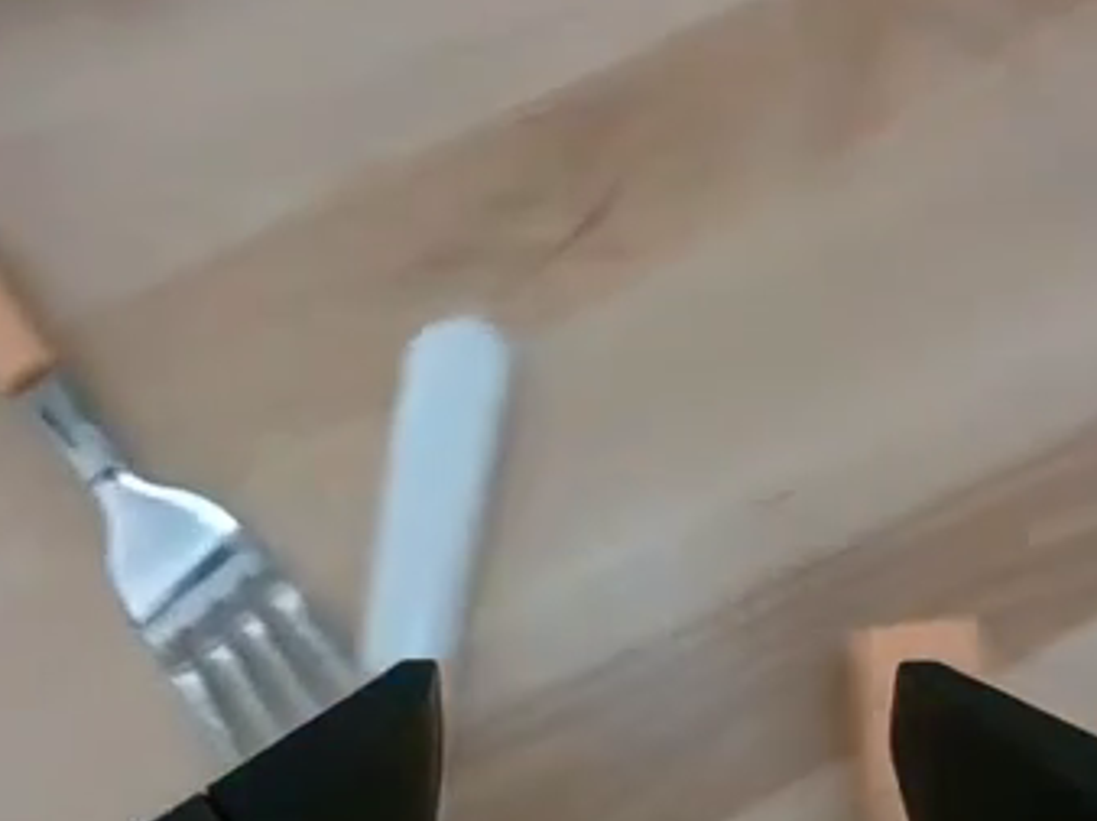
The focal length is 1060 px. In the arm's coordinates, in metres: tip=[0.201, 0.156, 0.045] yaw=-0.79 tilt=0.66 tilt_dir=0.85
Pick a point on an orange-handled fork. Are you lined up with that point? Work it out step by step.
Orange-handled fork: at (11, 342)
Spot straight below the gripper: (658, 759)
Gap right in the image: about -0.111 m
Gap up in the image: about 0.072 m
Image right, in the arm's axes = (cos(yaw), sin(yaw)) = (cos(-0.79), sin(-0.79)) = (0.704, -0.710)
Image up, in the arm's axes = (-sin(yaw), cos(yaw)) = (0.710, 0.704)
Move = gap right * image right + gap up * image up = -0.111 * (0.704, -0.710) + 0.072 * (0.710, 0.704) = (-0.027, 0.129) m
New position = tip + move = (0.201, 0.156) + (-0.027, 0.129) = (0.174, 0.285) m
Distance to move = sqrt((-0.027)^2 + 0.129^2) = 0.132 m
Lined up (within 0.02 m)? 0.132 >= 0.02, so no
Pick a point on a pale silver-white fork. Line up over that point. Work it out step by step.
Pale silver-white fork: at (426, 517)
Spot straight below the gripper: (658, 759)
Gap right in the image: about -0.037 m
Gap up in the image: about 0.039 m
Image right, in the arm's axes = (cos(yaw), sin(yaw)) = (cos(-0.79), sin(-0.79)) = (0.704, -0.710)
Image up, in the arm's axes = (-sin(yaw), cos(yaw)) = (0.710, 0.704)
Move = gap right * image right + gap up * image up = -0.037 * (0.704, -0.710) + 0.039 * (0.710, 0.704) = (0.002, 0.054) m
New position = tip + move = (0.201, 0.156) + (0.002, 0.054) = (0.203, 0.210) m
Distance to move = sqrt(0.002^2 + 0.054^2) = 0.054 m
Lined up to begin with (within 0.02 m)? 0.054 >= 0.02, so no
